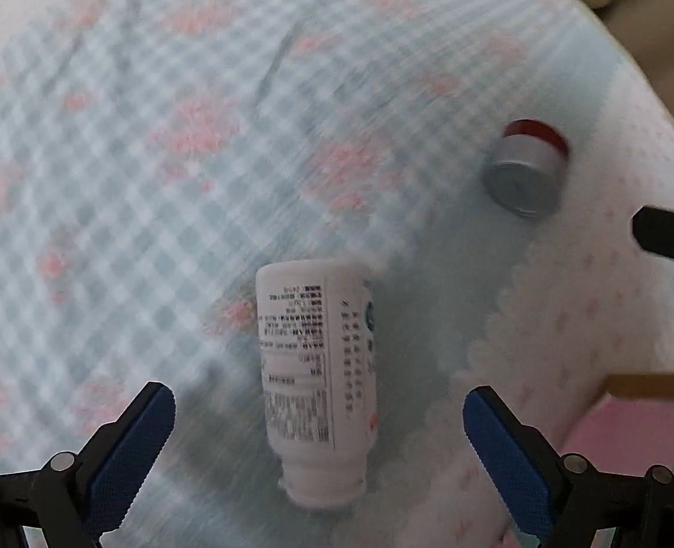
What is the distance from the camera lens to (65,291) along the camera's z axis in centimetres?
14.8

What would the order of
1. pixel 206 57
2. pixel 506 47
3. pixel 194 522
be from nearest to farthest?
pixel 194 522, pixel 206 57, pixel 506 47

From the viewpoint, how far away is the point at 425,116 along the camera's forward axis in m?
0.22

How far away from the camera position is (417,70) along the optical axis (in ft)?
0.76

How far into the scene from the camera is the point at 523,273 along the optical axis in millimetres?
211

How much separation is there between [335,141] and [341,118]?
19 mm

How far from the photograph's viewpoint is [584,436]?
195 mm

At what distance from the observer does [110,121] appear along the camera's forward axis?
173mm

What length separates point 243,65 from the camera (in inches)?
7.89

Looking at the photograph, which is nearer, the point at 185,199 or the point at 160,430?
the point at 160,430

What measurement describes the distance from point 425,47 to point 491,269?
184 mm

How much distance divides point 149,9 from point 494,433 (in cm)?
34.1

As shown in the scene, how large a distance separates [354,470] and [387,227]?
0.13 metres

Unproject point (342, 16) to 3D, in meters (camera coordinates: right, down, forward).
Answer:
(0.008, -0.206, 0.230)

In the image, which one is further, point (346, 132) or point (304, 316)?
point (346, 132)

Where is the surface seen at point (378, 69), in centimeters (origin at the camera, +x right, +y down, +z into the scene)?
(3.1, -14.6, 22.2)

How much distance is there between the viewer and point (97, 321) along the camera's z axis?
149mm

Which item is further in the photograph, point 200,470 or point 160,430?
point 200,470

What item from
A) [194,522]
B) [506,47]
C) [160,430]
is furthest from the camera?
[506,47]

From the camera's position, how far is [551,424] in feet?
0.64

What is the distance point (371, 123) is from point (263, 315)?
5.46 inches

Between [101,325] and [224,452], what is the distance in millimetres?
89

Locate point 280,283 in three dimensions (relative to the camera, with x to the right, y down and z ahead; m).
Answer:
(-0.023, 0.004, 0.146)
